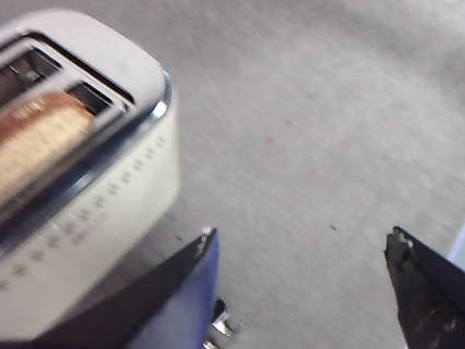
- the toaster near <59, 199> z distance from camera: 33.3 cm
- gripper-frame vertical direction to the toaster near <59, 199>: down
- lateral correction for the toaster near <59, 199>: 16.5 cm left
